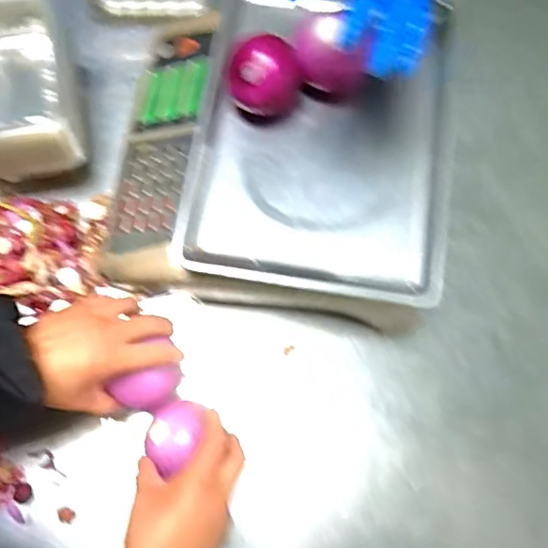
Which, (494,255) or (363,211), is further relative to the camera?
(494,255)

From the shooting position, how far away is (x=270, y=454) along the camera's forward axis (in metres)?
0.589

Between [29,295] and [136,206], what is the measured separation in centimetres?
15.1

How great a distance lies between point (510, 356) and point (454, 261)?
11.5cm

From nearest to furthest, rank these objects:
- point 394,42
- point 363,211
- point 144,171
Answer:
1. point 394,42
2. point 363,211
3. point 144,171

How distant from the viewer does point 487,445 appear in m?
0.578

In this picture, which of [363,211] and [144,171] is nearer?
[363,211]

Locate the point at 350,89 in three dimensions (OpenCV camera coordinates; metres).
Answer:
(0.074, -0.183, 0.564)

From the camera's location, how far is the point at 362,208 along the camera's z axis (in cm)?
54.1

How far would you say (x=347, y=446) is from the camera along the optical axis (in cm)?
58.4

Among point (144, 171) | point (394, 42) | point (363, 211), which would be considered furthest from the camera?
point (144, 171)

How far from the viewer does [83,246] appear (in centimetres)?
60.4

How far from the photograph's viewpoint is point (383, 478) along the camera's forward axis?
0.567 m

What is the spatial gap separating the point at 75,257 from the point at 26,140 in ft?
0.444

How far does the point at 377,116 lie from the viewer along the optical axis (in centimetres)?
54.8

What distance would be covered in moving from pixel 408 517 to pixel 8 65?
0.632 meters

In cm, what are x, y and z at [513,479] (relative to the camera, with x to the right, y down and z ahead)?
(23.2, 20.1, 56.8)

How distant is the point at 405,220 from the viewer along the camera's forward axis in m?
0.535

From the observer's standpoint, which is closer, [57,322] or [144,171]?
[57,322]

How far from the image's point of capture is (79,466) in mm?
549

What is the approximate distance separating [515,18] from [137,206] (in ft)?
1.803

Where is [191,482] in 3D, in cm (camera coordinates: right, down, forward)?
(-6.6, 16.7, 43.7)

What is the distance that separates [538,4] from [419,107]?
35.3 centimetres
